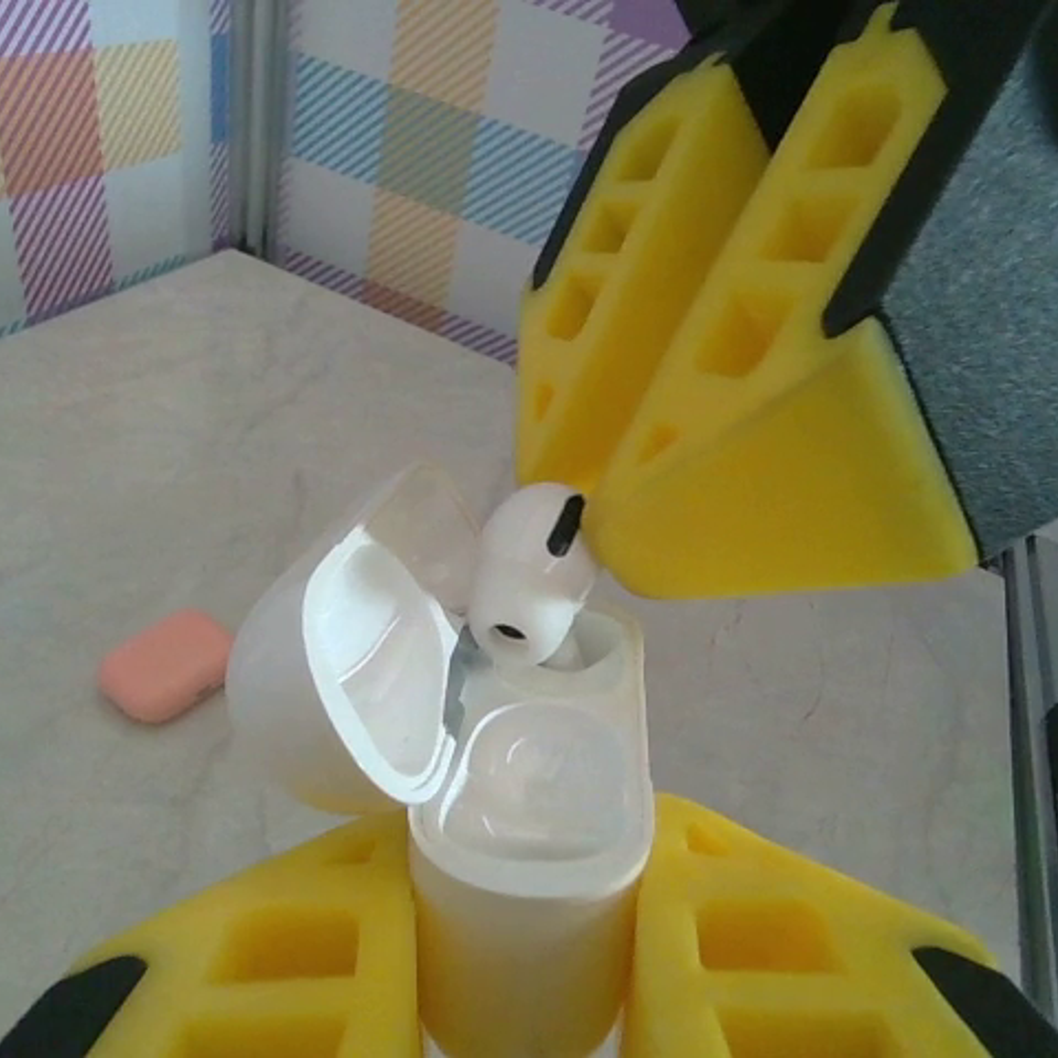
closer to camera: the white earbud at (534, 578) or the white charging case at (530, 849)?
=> the white charging case
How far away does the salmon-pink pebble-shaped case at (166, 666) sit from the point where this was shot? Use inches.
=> about 15.4 in
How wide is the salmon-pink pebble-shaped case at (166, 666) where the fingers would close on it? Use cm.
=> about 5.8 cm
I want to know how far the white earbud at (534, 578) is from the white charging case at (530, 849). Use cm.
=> about 3.4 cm
